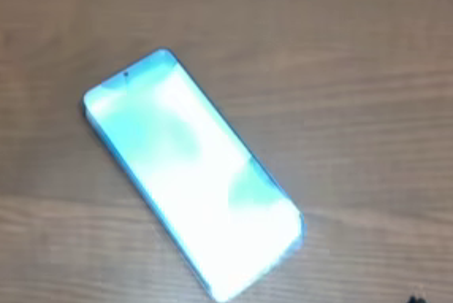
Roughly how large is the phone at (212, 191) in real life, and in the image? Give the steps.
Physical size ≈ 16.1 cm
Edge pixels: (128, 69), (267, 271)
Size in pixels = √((267 − 128)² + (271 − 69)²) = 245 px
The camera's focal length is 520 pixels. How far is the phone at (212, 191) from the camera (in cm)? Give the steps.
Distance = focal length × physical size / size in pixels = 520 × 16.1 / 245 = 34.2 cm
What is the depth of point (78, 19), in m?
0.38
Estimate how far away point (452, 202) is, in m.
0.35
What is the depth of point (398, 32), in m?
0.39
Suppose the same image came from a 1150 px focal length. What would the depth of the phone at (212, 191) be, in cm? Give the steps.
Distance = focal length × physical size / size in pixels = 1150 × 16.1 / 245 = 75.6 cm
